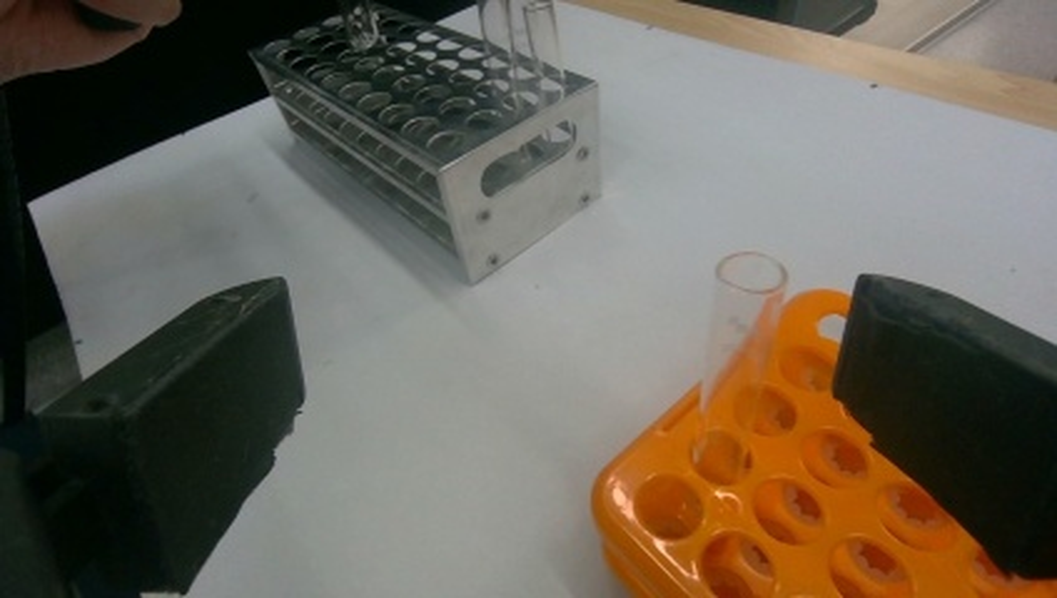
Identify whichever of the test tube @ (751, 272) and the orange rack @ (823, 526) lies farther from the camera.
the orange rack
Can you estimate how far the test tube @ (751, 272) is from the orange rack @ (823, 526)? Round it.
3 in
